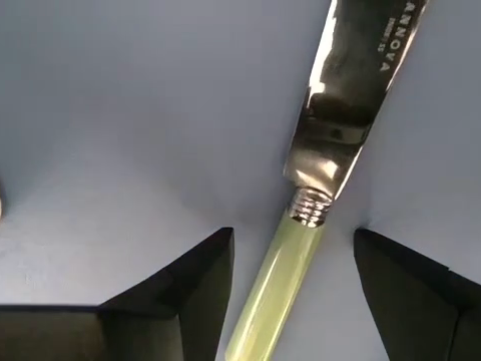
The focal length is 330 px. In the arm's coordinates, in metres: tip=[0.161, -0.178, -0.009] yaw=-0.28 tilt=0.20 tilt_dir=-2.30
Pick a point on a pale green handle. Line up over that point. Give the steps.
Pale green handle: at (294, 245)
Where the gripper would land: (294, 240)
Offset right in the image ≈ 0.000 m
Offset up in the image ≈ 0.001 m
Image right, in the arm's axes = (cos(yaw), sin(yaw)) = (cos(-0.28), sin(-0.28)) = (0.961, -0.276)
Image up, in the arm's axes = (-sin(yaw), cos(yaw)) = (0.276, 0.961)
Move = offset right × image right + offset up × image up = 0.000 × (0.961, -0.276) + 0.001 × (0.276, 0.961) = (0.000, 0.001) m
Goal = tip + move = (0.161, -0.178) + (0.000, 0.001) = (0.161, -0.177) m
Distance to move = √(0.000² + 0.001²) = 0.001 m
Lined up to begin with (within 0.02 m)? 0.001 < 0.02, so yes
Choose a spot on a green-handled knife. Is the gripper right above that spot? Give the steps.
Green-handled knife: at (372, 25)
Where the gripper would land: (294, 240)
Offset right in the image ≈ 0.015 m
Offset up in the image ≈ 0.066 m
Image right, in the arm's axes = (cos(yaw), sin(yaw)) = (cos(-0.28), sin(-0.28)) = (0.961, -0.276)
Image up, in the arm's axes = (-sin(yaw), cos(yaw)) = (0.276, 0.961)
Move = offset right × image right + offset up × image up = 0.015 × (0.961, -0.276) + 0.066 × (0.276, 0.961) = (0.033, 0.059) m
Goal = tip + move = (0.161, -0.178) + (0.033, 0.059) = (0.194, -0.119) m
Distance to move = √(0.033² + 0.059²) = 0.068 m
Lined up (within 0.02 m)? 0.068 ≥ 0.02, so no
